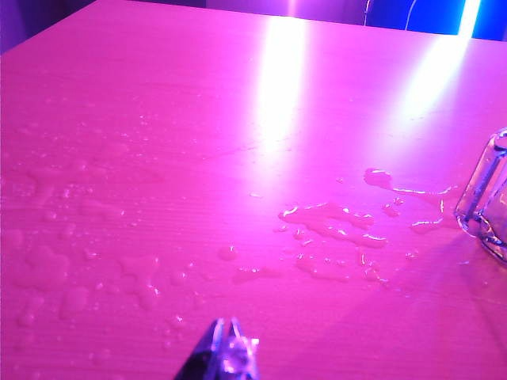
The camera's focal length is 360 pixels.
The gripper needs to line up with the mug; what side-to-side move does that take (millimeters)? Just the number. Use signs: + is right.
177
How far in the gripper's pointing direction does the mug lie beyond the fingertips (millimeters)? Just the number.
174
